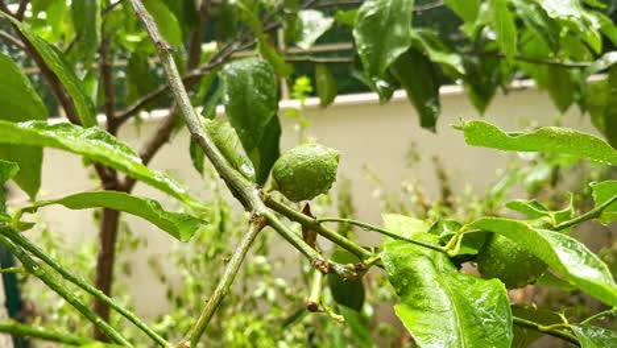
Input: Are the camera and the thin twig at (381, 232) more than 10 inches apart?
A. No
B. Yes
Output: B
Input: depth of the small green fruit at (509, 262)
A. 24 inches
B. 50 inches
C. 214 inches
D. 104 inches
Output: A
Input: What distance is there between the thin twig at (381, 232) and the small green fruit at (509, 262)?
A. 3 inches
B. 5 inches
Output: A
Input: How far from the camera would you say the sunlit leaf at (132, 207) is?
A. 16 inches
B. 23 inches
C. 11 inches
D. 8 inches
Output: B
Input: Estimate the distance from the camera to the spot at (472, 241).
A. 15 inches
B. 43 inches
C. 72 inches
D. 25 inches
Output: D
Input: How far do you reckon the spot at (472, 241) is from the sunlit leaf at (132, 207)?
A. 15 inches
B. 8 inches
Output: B
